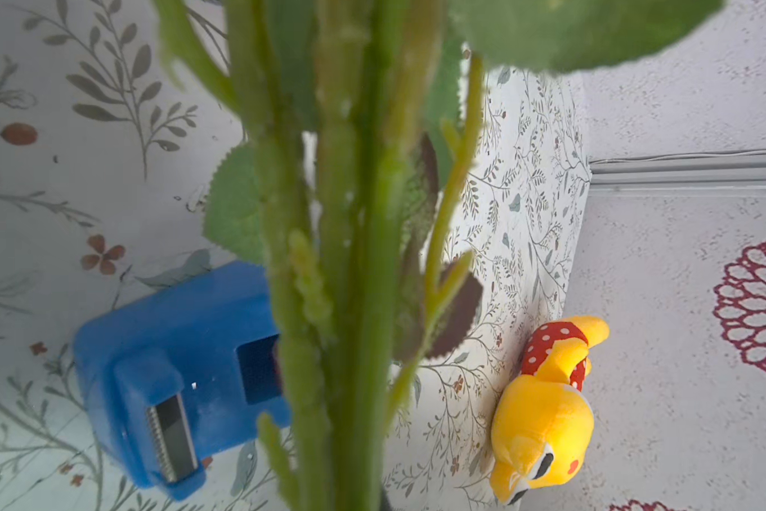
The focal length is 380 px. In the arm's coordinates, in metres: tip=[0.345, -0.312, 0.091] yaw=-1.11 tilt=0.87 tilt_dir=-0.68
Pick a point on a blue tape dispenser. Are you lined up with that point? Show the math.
Blue tape dispenser: pixel (174, 360)
Going straight down, the gripper lands at: (245, 413)
Offset right in the picture ≈ -0.019 m
Offset up in the picture ≈ 0.021 m
Picture right, in the arm's axes = (cos(yaw), sin(yaw)) = (cos(-1.11), sin(-1.11)) = (0.445, -0.896)
Picture up, in the arm's axes = (-sin(yaw), cos(yaw)) = (0.896, 0.445)
Move = offset right × picture right + offset up × picture up = -0.019 × (0.445, -0.896) + 0.021 × (0.896, 0.445) = (0.010, 0.026) m
Goal = tip + move = (0.345, -0.312) + (0.010, 0.026) = (0.355, -0.286) m
Distance to move = √(0.010² + 0.026²) = 0.028 m
Lined up (within 0.02 m)? 0.028 ≥ 0.02, so no
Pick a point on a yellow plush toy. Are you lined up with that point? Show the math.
Yellow plush toy: pixel (542, 423)
Going straight down, the gripper lands at: (245, 413)
Offset right in the picture ≈ 0.287 m
Offset up in the picture ≈ -0.118 m
Picture right, in the arm's axes = (cos(yaw), sin(yaw)) = (cos(-1.11), sin(-1.11)) = (0.445, -0.896)
Picture up, in the arm's axes = (-sin(yaw), cos(yaw)) = (0.896, 0.445)
Move = offset right × picture right + offset up × picture up = 0.287 × (0.445, -0.896) + (-0.118) × (0.896, 0.445) = (0.022, -0.310) m
Goal = tip + move = (0.345, -0.312) + (0.022, -0.310) = (0.367, -0.622) m
Distance to move = √(0.022² + (-0.310)²) = 0.311 m
Lined up (within 0.02 m)? 0.311 ≥ 0.02, so no
